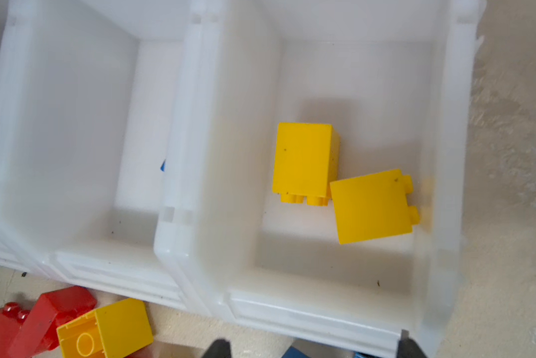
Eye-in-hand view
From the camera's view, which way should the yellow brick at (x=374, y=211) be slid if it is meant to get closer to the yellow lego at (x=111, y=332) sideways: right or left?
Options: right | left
left
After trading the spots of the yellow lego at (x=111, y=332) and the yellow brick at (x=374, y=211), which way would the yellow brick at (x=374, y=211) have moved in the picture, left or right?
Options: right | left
left
